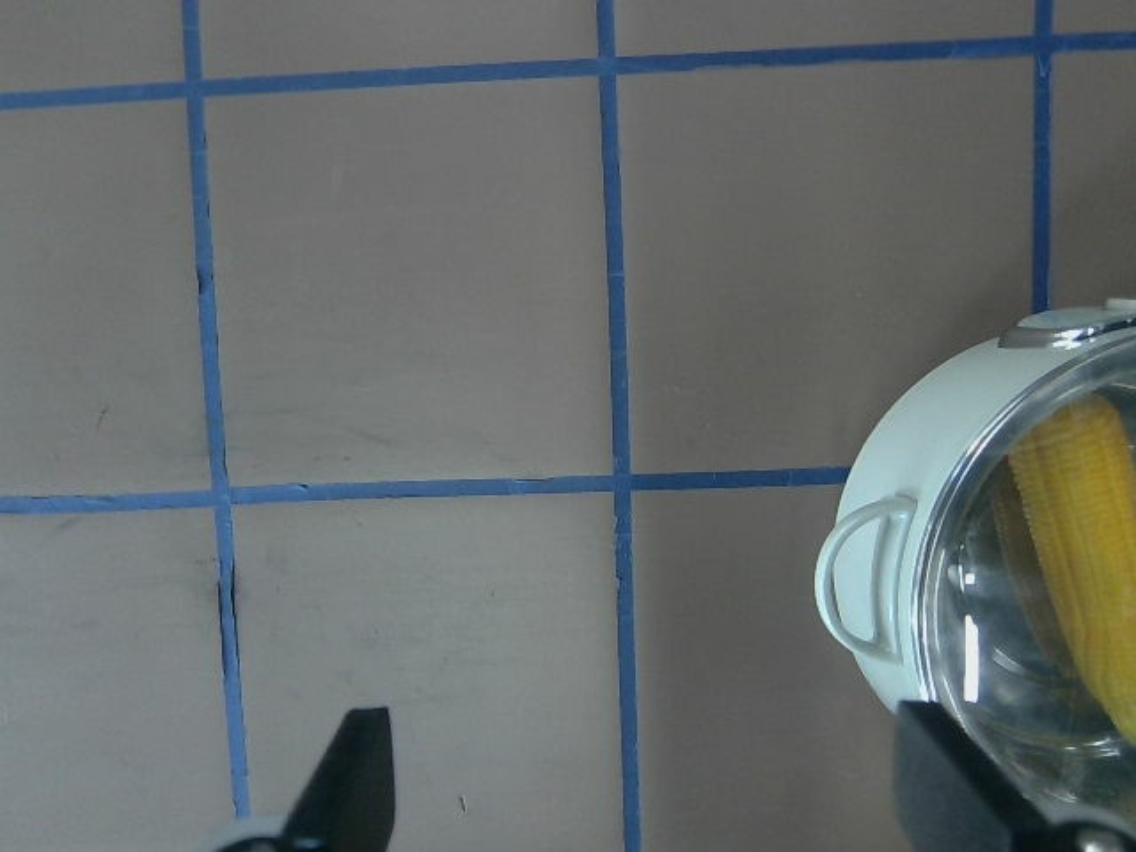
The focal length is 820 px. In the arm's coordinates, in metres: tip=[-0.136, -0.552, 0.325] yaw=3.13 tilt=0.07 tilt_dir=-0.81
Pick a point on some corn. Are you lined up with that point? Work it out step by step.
Corn: pixel (1074, 474)
Going straight down, the gripper lands at: (620, 494)
Error right in the picture ≈ 0.209 m
Error up in the picture ≈ 0.020 m
Picture right, in the arm's axes = (cos(yaw), sin(yaw)) = (cos(3.13), sin(3.13)) = (-1.000, 0.012)
Picture up, in the arm's axes = (-sin(yaw), cos(yaw)) = (-0.012, -1.000)
Move = error right × picture right + error up × picture up = 0.209 × (-1.000, 0.012) + 0.020 × (-0.012, -1.000) = (-0.209, -0.017) m
Target = tip + move = (-0.136, -0.552) + (-0.209, -0.017) = (-0.345, -0.569) m
Distance to move = √((-0.209)² + (-0.017)²) = 0.210 m
Lined up (within 0.02 m)? 0.210 ≥ 0.02, so no
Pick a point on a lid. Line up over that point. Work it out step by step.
Lid: pixel (1026, 584)
Going straight down, the gripper lands at: (620, 494)
Error right in the picture ≈ 0.215 m
Error up in the picture ≈ -0.045 m
Picture right, in the arm's axes = (cos(yaw), sin(yaw)) = (cos(3.13), sin(3.13)) = (-1.000, 0.012)
Picture up, in the arm's axes = (-sin(yaw), cos(yaw)) = (-0.012, -1.000)
Move = error right × picture right + error up × picture up = 0.215 × (-1.000, 0.012) + (-0.045) × (-0.012, -1.000) = (-0.214, 0.048) m
Target = tip + move = (-0.136, -0.552) + (-0.214, 0.048) = (-0.350, -0.504) m
Distance to move = √((-0.214)² + 0.048²) = 0.219 m
Lined up already (within 0.02 m)? 0.219 ≥ 0.02, so no
